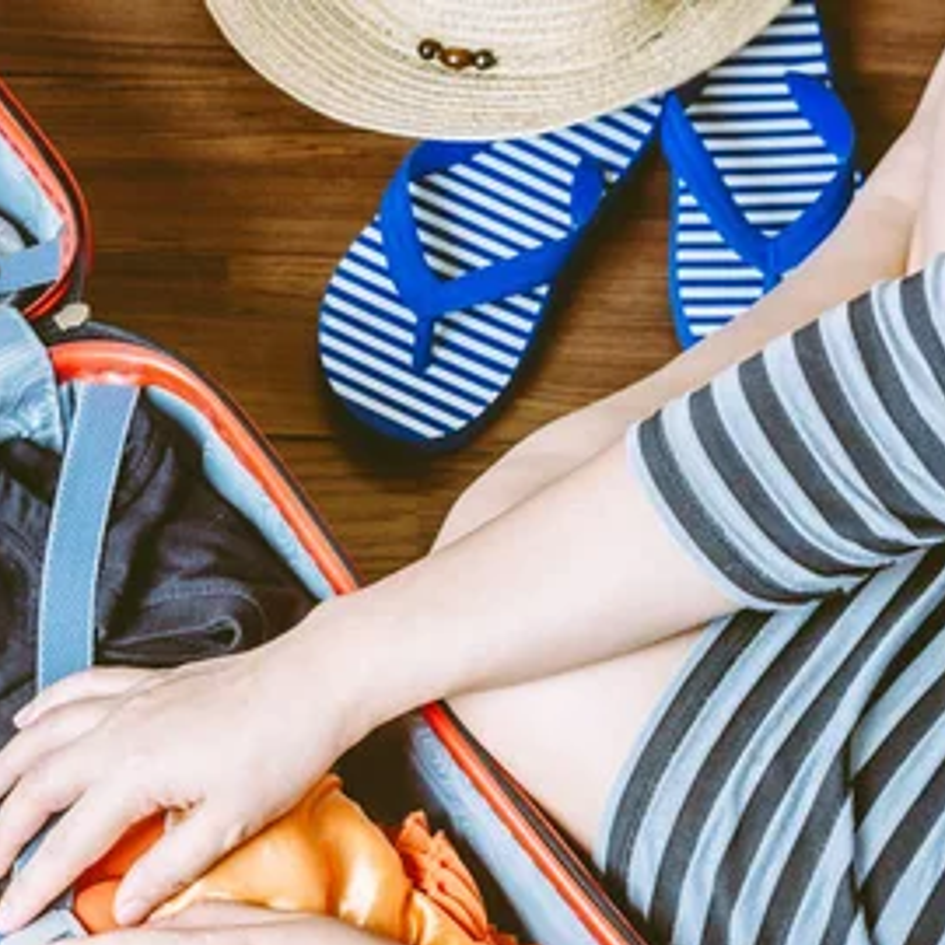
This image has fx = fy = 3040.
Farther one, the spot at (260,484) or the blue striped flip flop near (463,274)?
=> The farther one is the blue striped flip flop near (463,274).
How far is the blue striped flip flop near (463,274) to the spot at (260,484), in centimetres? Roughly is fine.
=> About 27 centimetres, straight-line.
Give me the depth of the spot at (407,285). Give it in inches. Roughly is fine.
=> Roughly 50 inches from the viewpoint.
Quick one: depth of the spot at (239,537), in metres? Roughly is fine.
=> Estimated at 1.04 metres.
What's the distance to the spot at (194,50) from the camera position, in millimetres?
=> 1361 millimetres, roughly.
